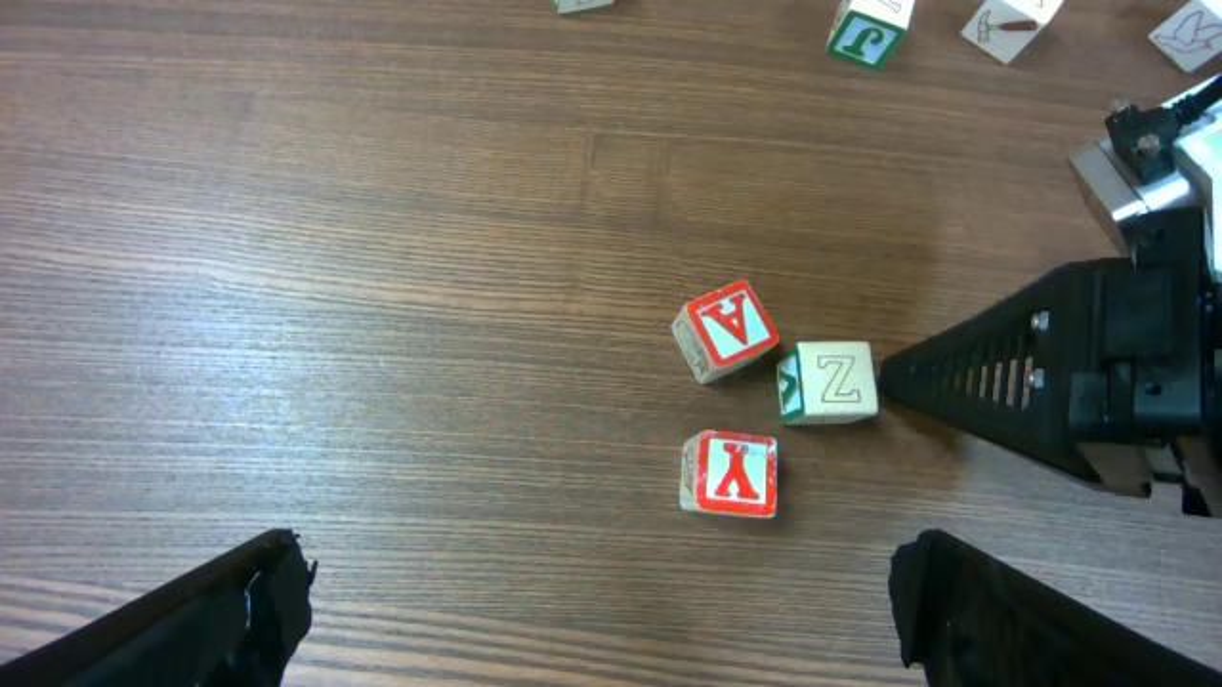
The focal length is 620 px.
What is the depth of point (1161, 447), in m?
0.159
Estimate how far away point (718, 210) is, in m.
0.291
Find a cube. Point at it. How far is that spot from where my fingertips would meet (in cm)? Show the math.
Where the fingertips would meet: at (605, 564), depth ≈ 9.5 cm
Cube: at (728, 478), depth ≈ 22.8 cm
Ahead = object depth − fingertip depth = 22.8 − 9.5 = 13.3 cm
Right of the fingertips ≈ 4.4 cm
Down from the fingertips ≈ 1.5 cm
Distance = √(ahead² + right² + down²) = √(13.3² + 4.4² + 1.5²) = 14.1 cm
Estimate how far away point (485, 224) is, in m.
0.281
